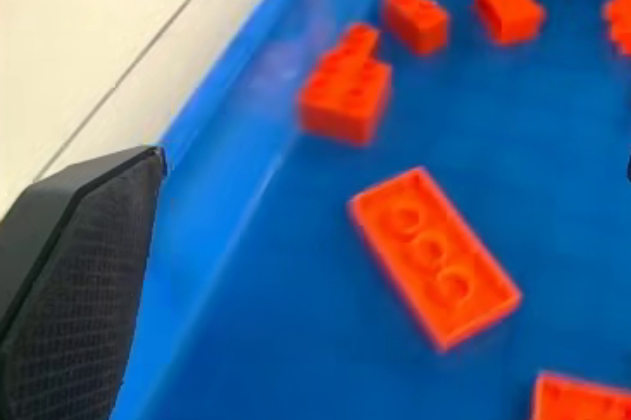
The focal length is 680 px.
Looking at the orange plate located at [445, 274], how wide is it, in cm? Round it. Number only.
3

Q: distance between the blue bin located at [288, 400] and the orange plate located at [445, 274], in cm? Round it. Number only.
6

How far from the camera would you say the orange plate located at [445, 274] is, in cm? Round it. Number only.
21

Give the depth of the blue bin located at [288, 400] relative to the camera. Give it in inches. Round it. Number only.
8

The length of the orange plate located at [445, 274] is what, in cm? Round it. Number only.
6

